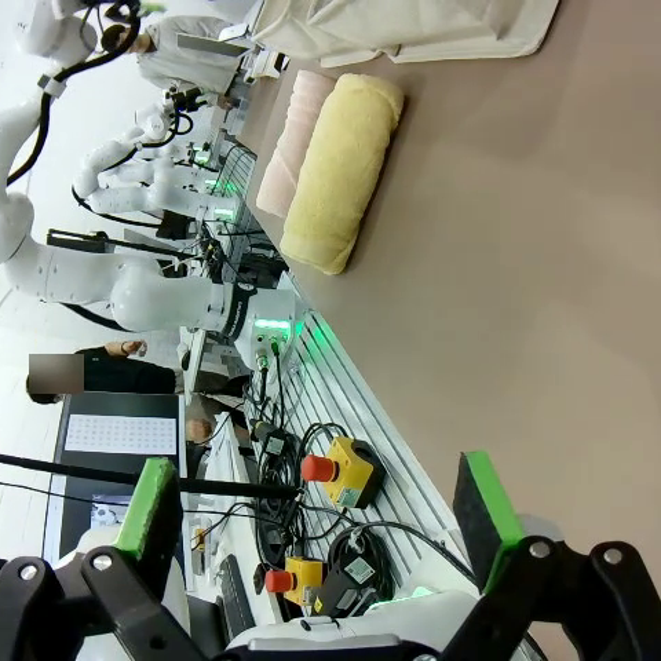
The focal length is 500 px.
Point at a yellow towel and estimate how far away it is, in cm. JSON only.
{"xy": [344, 171], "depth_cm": 48.8}
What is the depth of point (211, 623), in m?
1.09
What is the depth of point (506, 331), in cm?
31.1
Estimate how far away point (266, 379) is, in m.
1.13
